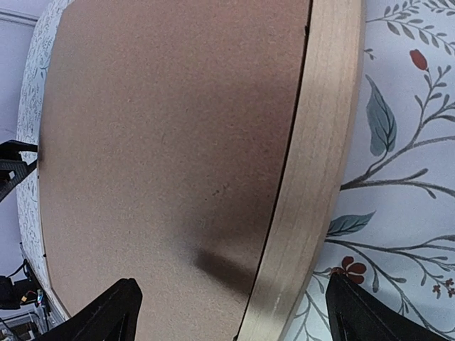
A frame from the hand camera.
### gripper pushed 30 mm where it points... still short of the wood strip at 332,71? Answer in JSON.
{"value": false}

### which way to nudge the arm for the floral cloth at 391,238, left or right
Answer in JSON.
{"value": "right"}

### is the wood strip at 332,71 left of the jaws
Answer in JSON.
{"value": false}

